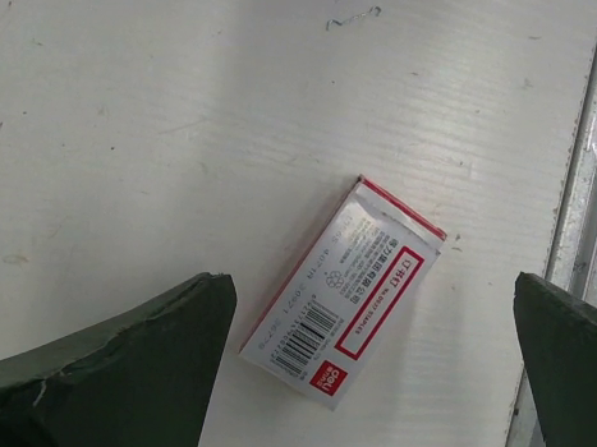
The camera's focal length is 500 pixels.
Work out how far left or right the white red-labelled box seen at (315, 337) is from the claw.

Left 1.8 cm

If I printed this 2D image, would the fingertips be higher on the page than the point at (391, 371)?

Yes

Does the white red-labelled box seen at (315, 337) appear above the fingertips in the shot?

No

